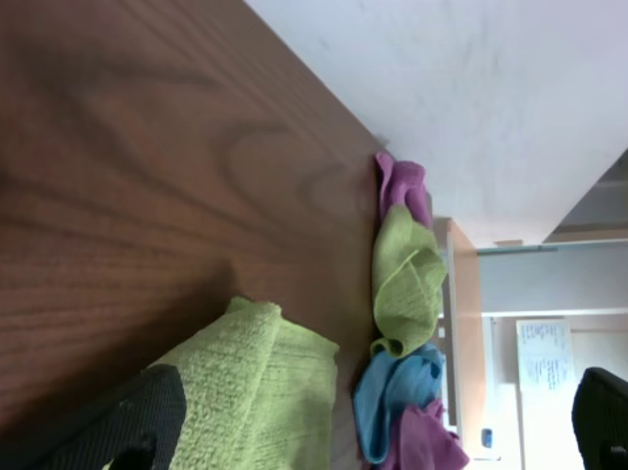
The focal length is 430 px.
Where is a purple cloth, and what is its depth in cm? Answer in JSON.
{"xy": [402, 184], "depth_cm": 55.4}
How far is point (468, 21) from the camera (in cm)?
34.8
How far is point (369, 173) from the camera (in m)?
0.519
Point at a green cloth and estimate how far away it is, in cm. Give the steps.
Pixel: (407, 264)
Endpoints: (408, 352), (410, 214)
Apparent span = sqrt((410 - 408)**2 + (352 - 214)**2) = 138 px
Real span ~ 16.8 cm
Depth = focal length * real span / apparent span = 430 * 16.8 / 138 = 52.3 cm
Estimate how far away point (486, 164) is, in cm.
77.4
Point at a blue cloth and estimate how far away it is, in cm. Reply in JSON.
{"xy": [400, 385], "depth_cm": 50.3}
